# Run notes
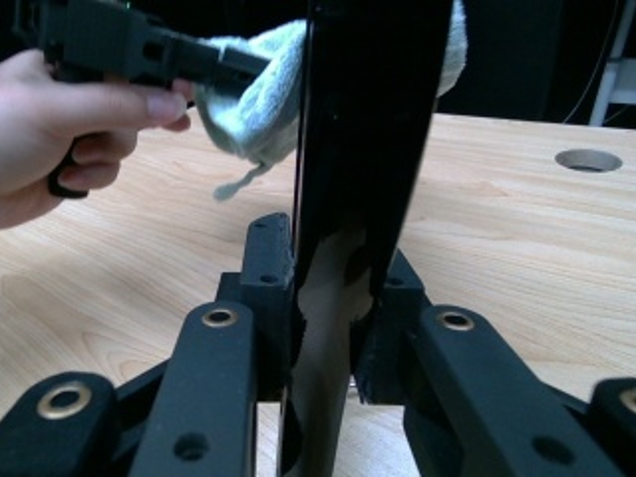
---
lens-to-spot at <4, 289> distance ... 0.320 m
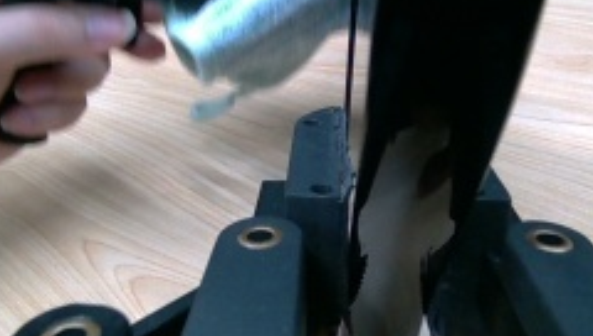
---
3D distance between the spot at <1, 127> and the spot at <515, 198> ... 0.250 m
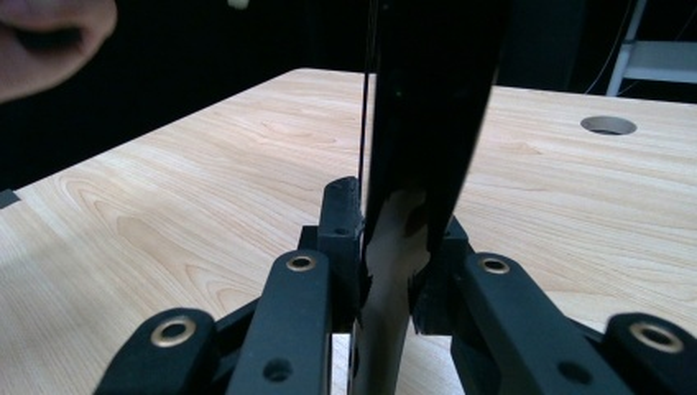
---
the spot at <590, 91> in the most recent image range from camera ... 1.616 m
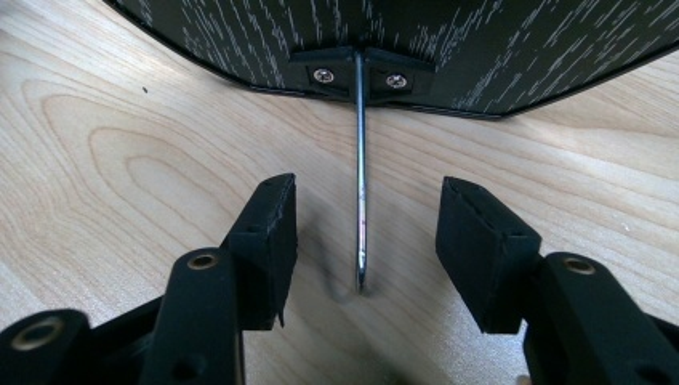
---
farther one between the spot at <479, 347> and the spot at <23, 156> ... the spot at <23, 156>
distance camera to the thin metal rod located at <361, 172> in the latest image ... 0.113 m
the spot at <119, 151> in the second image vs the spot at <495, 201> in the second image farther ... the spot at <119, 151> in the second image
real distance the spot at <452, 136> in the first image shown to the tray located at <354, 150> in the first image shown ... 0.459 m
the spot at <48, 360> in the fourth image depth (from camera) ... 0.048 m
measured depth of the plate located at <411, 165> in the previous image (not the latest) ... 0.055 m
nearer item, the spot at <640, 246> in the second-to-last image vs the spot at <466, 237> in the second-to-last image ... the spot at <466, 237> in the second-to-last image
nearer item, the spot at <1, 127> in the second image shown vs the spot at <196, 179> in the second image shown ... the spot at <1, 127> in the second image shown
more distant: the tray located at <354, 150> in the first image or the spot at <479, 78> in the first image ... the spot at <479, 78> in the first image
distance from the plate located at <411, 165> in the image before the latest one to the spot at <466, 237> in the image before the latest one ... 0.032 m
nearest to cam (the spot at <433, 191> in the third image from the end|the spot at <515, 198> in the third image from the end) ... the spot at <433, 191> in the third image from the end
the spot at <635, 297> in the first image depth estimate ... 0.262 m
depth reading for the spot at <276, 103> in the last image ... 0.137 m
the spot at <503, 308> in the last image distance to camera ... 0.071 m
